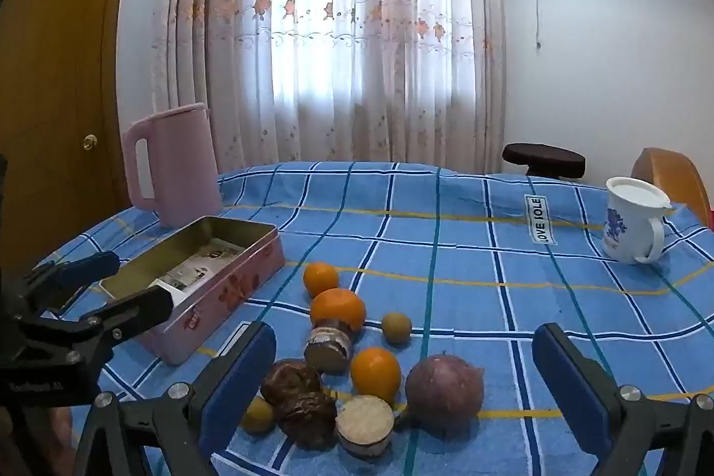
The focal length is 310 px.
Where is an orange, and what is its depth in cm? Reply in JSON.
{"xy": [321, 278], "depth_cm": 29.2}
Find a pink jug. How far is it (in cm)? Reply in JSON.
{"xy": [177, 136], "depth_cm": 41.3}
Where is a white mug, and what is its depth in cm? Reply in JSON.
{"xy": [637, 204], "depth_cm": 30.4}
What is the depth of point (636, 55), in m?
1.525
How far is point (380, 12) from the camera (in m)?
1.227
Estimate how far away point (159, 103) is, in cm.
73.6
